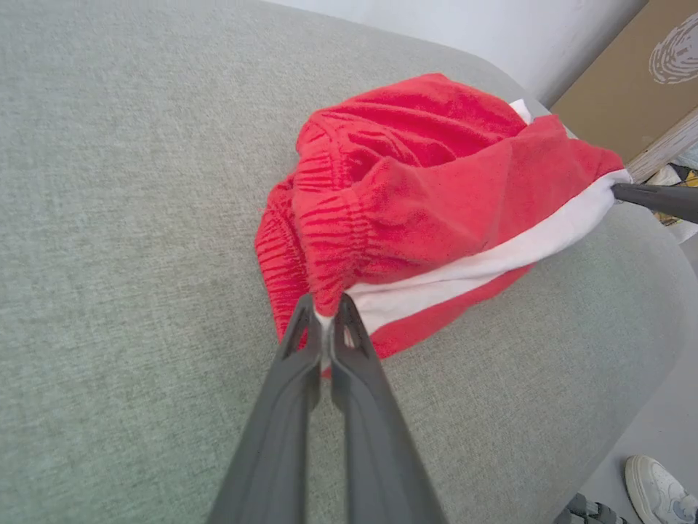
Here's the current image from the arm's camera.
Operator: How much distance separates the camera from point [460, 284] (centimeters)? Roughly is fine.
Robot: ~17 cm
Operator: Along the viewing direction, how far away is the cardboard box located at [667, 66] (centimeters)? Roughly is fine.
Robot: ~74 cm
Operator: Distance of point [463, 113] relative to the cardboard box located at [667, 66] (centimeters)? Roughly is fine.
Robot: ~84 cm
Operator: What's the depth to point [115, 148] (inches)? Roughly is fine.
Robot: ~6 in
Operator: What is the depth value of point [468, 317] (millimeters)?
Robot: ~194 mm
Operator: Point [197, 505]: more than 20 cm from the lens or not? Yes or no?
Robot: no
